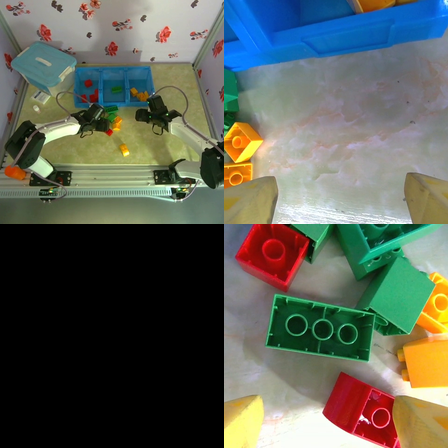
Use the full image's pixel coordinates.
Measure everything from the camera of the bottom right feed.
[request] Should the TCP slide left or right to align with the red brick @ (363, 413)? Reply in plain English.
[reply] Right!
[request] Based on the wrist camera, what up or down move of the end effector aligns it with the red brick @ (363, 413), in mm? Reply in plain English.
[reply] That's 28 millimeters down, gripper frame.
